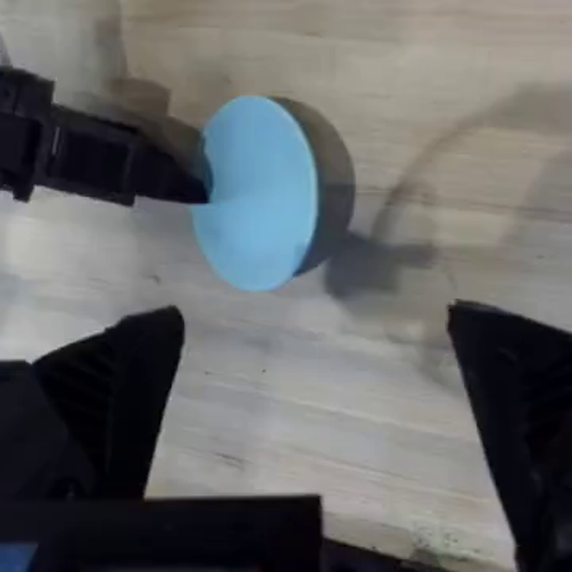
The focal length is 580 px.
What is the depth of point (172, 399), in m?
0.421
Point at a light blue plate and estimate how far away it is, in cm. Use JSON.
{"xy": [258, 220], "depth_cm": 34.7}
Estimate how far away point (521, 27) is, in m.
0.315
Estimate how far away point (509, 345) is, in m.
0.154
